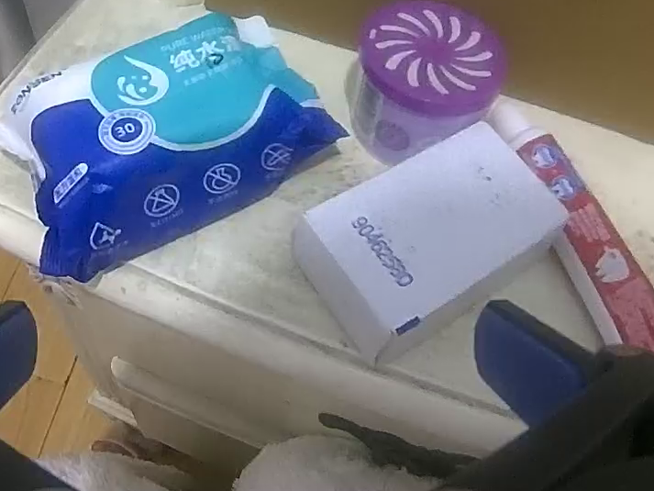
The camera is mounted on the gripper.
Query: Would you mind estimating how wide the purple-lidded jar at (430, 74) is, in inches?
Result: 3.1 in
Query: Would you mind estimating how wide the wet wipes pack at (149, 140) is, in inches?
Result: 3.3 in
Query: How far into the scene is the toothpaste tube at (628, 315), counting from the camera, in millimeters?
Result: 267 mm
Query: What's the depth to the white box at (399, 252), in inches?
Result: 10.5 in
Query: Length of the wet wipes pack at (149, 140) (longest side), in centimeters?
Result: 12.4 cm
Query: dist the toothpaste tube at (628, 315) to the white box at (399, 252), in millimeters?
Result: 114 mm
